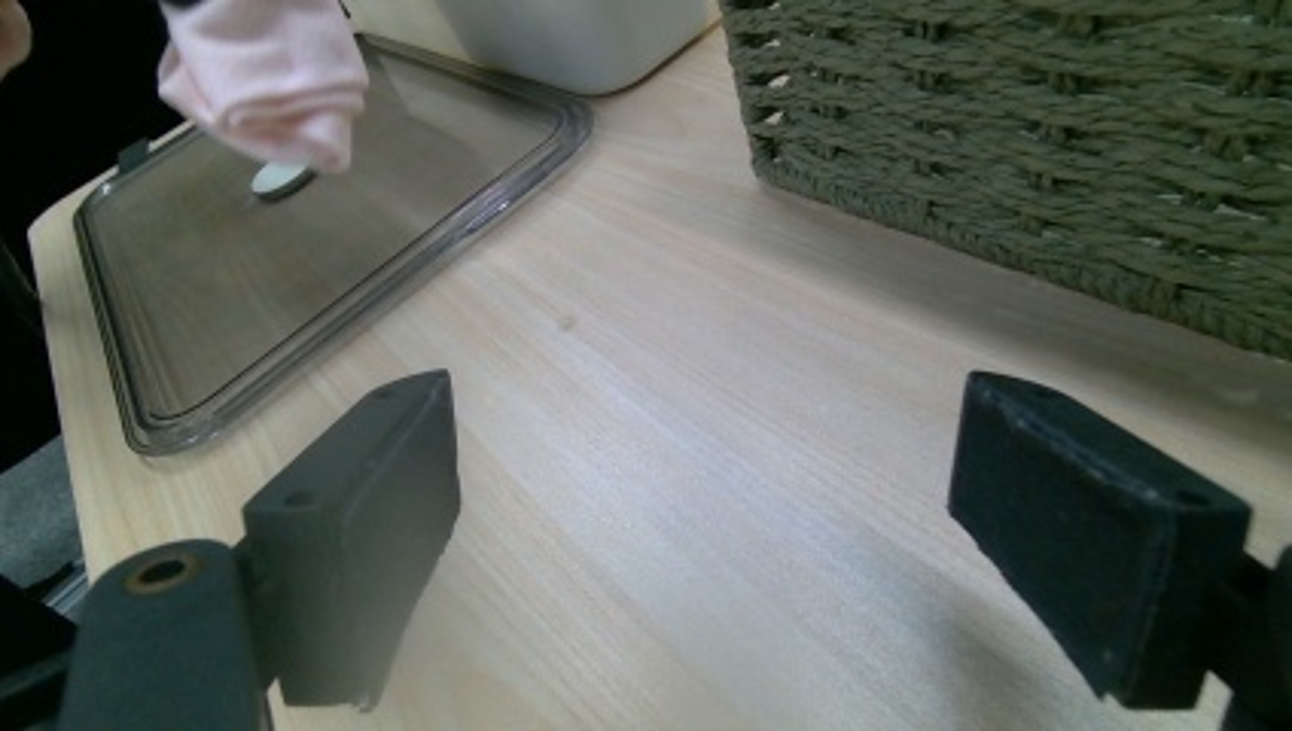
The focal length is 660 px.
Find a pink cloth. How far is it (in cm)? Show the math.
Location: (263, 74)
Endpoints: (159, 86), (367, 86)
Apparent size = 367 − 159 = 208 px
True size ≈ 5.9 cm
Distance = focal length × true size / apparent size = 660 × 5.9 / 208 = 18.7 cm
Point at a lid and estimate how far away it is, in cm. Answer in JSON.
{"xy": [236, 275], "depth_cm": 28.3}
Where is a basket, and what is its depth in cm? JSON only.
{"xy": [1055, 132], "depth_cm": 13.1}
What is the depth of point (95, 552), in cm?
20.0
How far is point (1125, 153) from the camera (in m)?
0.124
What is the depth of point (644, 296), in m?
0.197
